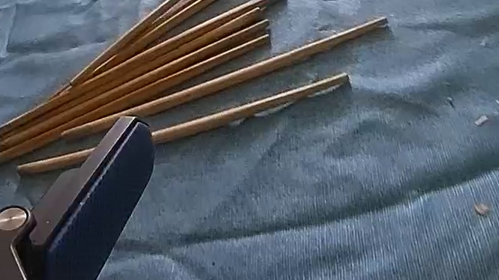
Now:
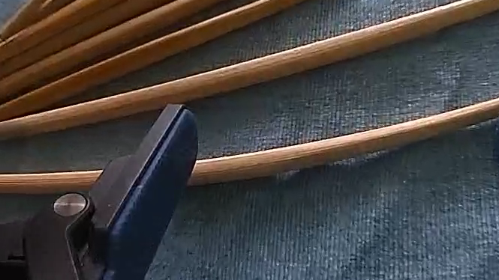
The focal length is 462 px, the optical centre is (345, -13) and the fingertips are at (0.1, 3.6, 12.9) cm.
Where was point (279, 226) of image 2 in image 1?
[233, 145]
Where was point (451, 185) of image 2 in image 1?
[313, 117]
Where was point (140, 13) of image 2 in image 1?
[153, 69]
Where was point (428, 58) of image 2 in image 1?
[302, 68]
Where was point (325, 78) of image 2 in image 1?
[252, 83]
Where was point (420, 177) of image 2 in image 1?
[298, 115]
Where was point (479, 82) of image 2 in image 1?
[327, 75]
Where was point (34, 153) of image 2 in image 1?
[91, 141]
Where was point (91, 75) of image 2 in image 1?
[127, 98]
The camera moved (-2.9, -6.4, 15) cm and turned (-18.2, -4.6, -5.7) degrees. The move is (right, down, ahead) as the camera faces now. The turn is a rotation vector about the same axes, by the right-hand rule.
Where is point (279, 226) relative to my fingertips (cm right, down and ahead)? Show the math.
Match in image 1: (233, 145)
Lens distortion: significant, but it mostly cancels in the depth
With the camera's turn undone = (233, 145) rotated by (18.2, 4.6, 5.7) degrees = (269, -18)
Disparity in y = -18 − 226 = -244 px
Pixels from centre = -18 − (-13) = -5 px
Depth = (focal length × move down − pixels from centre × move ahead) ÷ disparity = (462 × (-6.4) − (-5) × 15) ÷ (-244) = (-2956.8 − (-75)) ÷ (-244) = -2881.8 ÷ (-244) = 11.8 cm
Right of the camera ≈ -1.9 cm
Down from the camera ≈ 6.8 cm
From the fingertips = (right, down, depth) − fingertips = (-1.9, 6.8, 11.8) − (0.1, 3.6, 12.9) = (-2.0, 3.2, -1.1) cm
Would closing now pinch that exact spot? no
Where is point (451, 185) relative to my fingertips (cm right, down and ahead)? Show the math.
Match in image 1: (313, 117)
Lens distortion: significant, but it mostly cancels in the depth
With the camera's turn undone = (313, 117) rotated by (18.2, 4.6, 5.7) degrees = (346, -35)
Disparity in y = -35 − 185 = -220 px
Pixels from centre = -35 − (-13) = -22 px
Depth = (focal length × move down − pixels from centre × move ahead) ÷ disparity = (462 × (-6.4) − (-22) × 15) ÷ (-220) = (-2956.8 − (-330)) ÷ (-220) = -2626.8 ÷ (-220) = 11.9 cm
Right of the camera ≈ 3.0 cm
Down from the camera ≈ 5.6 cm
From the fingertips = (right, down, depth) − fingertips = (3.0, 5.6, 11.9) − (0.1, 3.6, 12.9) = (2.9, 2.0, -1.0) cm
Would closing now pinch that exact spot? maybe
